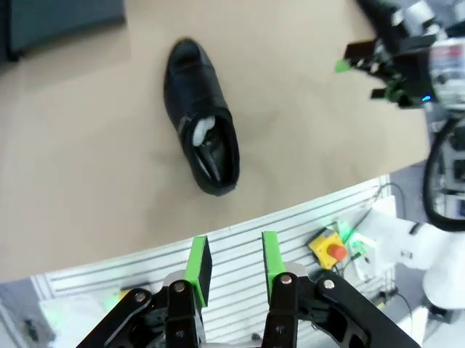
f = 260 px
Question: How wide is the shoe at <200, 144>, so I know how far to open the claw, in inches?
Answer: About 3.4 inches.

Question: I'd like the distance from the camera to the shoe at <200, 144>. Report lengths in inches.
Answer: About 15.2 inches.

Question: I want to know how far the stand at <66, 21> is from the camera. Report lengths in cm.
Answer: About 31.3 centimeters.

